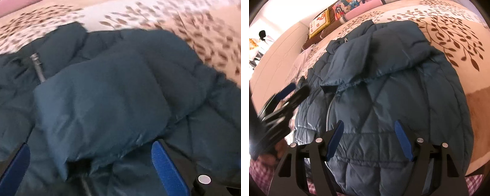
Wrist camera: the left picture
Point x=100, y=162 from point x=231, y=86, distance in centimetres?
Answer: 26.0 centimeters
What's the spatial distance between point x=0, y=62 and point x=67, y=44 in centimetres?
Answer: 16.6 centimeters
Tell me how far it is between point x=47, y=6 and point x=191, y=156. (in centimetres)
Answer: 82.6 centimeters
